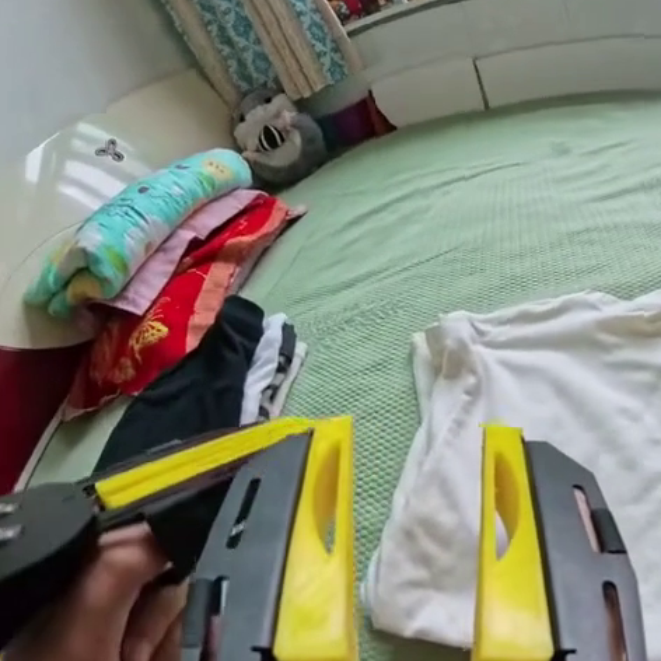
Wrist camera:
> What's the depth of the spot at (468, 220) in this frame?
23.4 inches.
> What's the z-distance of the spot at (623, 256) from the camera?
14.6 inches.
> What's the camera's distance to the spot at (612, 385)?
10.4 inches.
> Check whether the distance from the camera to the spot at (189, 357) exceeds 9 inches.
Yes.
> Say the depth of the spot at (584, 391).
10.8 inches.
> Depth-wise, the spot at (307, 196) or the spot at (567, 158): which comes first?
The spot at (567, 158).
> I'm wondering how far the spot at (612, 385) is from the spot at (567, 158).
24.2 inches.
